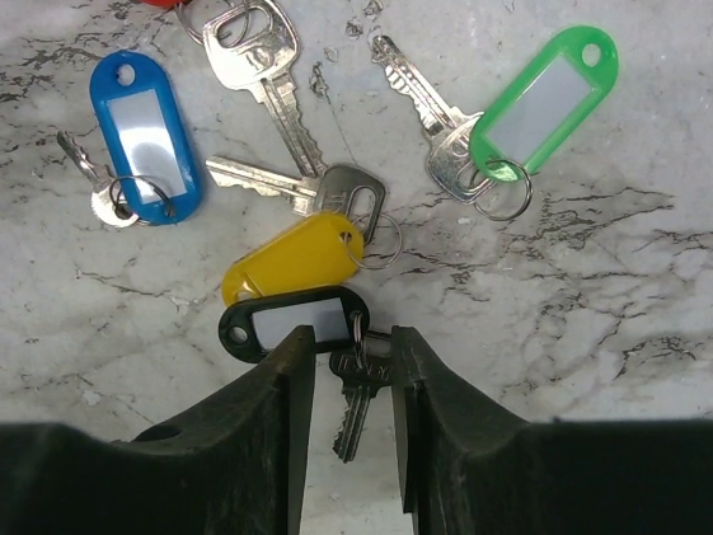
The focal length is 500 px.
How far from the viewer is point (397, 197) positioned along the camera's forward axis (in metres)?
0.150

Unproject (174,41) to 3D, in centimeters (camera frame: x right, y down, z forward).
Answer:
(-5.0, -6.3, 14.1)

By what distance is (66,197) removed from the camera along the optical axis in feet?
0.509

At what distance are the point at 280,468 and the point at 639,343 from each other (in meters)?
0.130

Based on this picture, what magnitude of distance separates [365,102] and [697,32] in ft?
0.305

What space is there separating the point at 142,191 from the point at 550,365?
0.457ft

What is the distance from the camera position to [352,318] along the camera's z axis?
0.520 ft

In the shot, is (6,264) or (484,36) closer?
(484,36)

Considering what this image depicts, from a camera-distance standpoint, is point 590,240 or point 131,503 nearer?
point 131,503

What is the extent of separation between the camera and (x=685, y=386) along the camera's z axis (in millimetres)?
164

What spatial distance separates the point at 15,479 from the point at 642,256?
164 mm

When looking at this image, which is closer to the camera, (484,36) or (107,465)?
(107,465)

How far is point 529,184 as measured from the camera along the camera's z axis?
13.9 cm

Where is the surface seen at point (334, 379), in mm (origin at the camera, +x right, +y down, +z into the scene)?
(-7, 38, 169)

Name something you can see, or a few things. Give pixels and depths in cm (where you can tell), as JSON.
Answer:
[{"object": "black tag", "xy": [295, 322]}, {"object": "silver key", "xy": [357, 406], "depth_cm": 17.1}]

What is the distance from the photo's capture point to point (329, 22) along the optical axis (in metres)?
0.137

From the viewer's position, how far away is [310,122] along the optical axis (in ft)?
0.476

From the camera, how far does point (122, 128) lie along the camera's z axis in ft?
0.473
